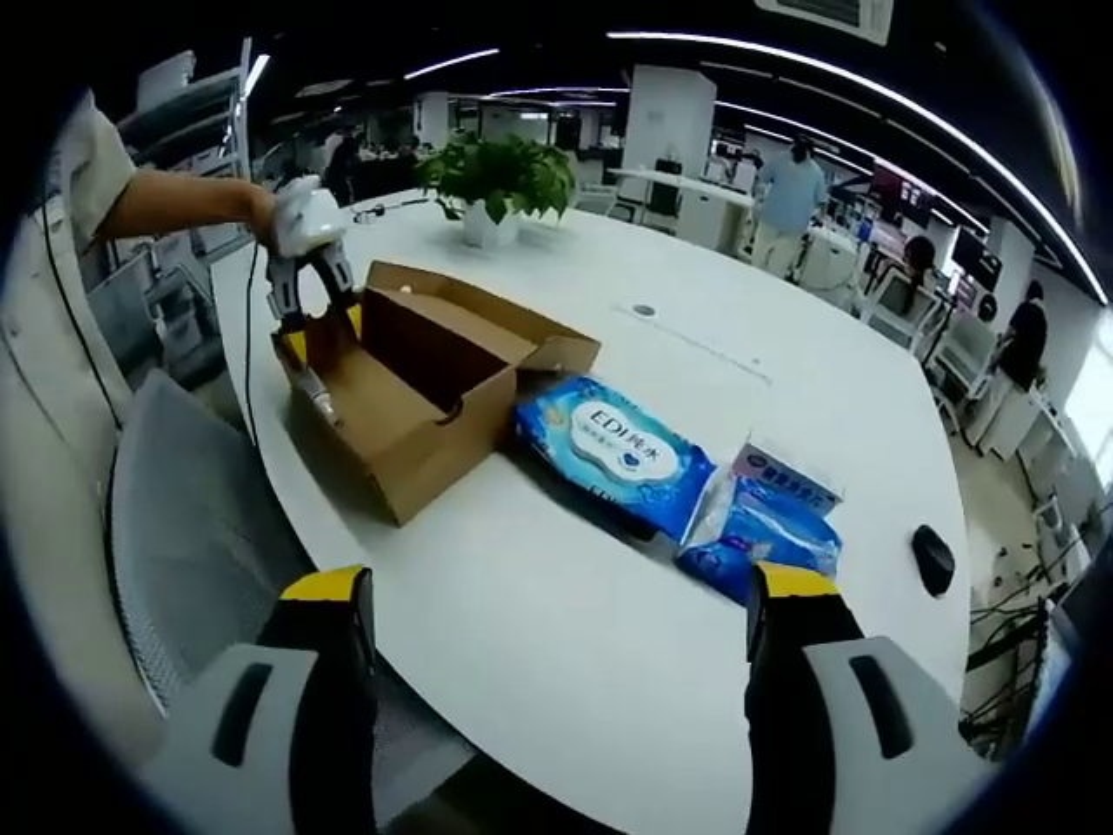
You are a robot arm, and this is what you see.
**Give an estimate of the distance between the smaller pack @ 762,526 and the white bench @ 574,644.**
17.2 cm

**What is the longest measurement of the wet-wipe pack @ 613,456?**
18.7 cm

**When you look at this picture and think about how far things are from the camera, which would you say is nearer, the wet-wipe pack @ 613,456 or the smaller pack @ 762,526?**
the smaller pack

